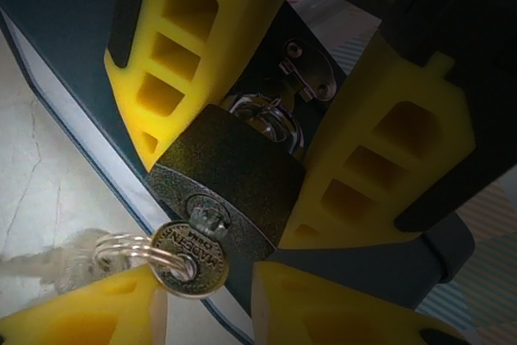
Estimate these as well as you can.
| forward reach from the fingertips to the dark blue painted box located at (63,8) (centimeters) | 6 |
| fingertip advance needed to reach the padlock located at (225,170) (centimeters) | 1 |
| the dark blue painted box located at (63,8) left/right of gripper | left |
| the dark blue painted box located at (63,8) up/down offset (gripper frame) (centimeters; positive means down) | -5 |
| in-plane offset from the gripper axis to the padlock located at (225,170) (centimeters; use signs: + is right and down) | 0, -2 |
